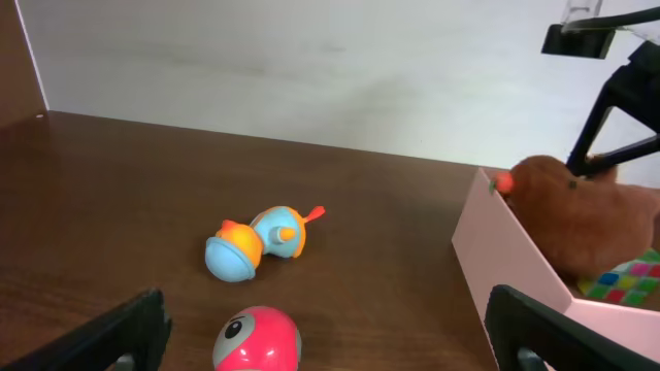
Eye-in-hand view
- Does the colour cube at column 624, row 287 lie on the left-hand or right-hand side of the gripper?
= right
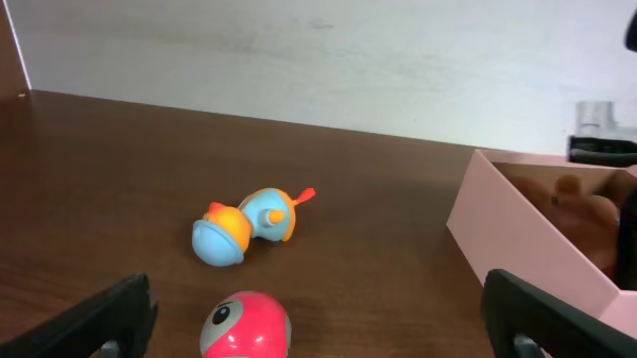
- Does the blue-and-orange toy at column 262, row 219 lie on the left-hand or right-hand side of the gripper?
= left
